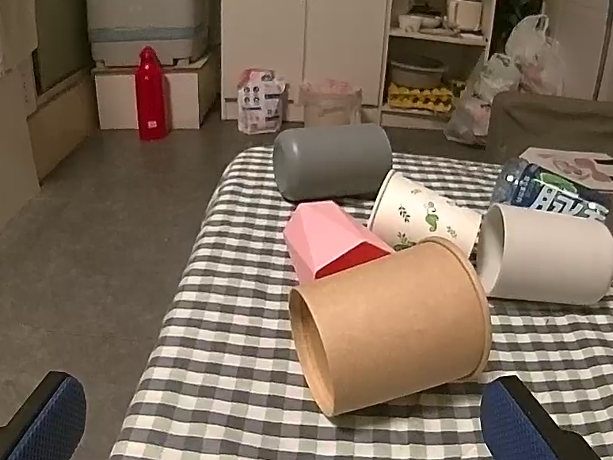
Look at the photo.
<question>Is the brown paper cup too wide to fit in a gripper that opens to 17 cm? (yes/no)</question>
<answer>No.</answer>
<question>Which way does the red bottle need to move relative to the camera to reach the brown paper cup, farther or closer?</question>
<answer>Closer.</answer>
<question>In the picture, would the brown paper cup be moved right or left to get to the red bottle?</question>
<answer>Left.</answer>
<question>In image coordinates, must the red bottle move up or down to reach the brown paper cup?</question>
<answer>Down.</answer>
